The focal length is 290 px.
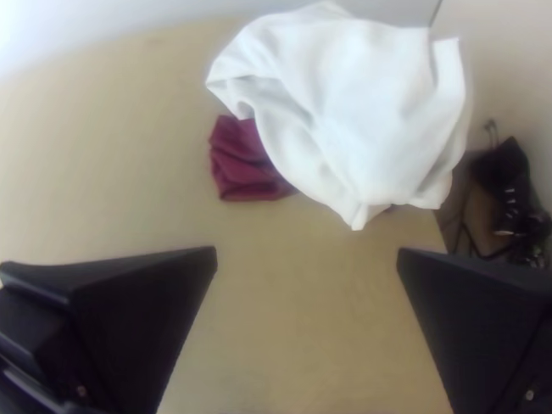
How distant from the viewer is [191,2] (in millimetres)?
453

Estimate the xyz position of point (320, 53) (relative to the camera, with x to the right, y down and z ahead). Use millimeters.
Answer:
(38, -138, 233)

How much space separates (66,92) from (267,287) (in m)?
0.41

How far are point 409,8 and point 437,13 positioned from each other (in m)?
0.09

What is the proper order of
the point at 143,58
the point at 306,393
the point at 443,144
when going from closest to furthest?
the point at 443,144 → the point at 306,393 → the point at 143,58

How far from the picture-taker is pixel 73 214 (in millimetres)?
264

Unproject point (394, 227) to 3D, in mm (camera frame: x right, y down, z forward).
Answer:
(113, 21, 263)

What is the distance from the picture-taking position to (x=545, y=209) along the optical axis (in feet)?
3.53

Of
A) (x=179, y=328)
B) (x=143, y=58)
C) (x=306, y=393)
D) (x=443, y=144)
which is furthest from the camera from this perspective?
(x=143, y=58)

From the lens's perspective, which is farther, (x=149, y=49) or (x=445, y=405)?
(x=149, y=49)

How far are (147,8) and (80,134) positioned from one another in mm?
326

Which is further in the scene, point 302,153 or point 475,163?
point 475,163

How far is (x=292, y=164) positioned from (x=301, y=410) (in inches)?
8.18

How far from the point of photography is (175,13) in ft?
1.53

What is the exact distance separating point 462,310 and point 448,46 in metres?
0.22

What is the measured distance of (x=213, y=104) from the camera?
323 mm

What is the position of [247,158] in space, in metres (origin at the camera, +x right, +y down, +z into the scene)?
(-0.026, -0.044, 0.260)

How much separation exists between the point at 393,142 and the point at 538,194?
1.64 meters

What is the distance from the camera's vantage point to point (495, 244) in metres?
1.12

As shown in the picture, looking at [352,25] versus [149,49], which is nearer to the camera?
[352,25]

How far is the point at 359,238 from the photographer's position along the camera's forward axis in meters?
0.26

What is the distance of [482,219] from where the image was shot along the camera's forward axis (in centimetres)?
118.4

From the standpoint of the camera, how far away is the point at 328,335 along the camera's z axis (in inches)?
8.86
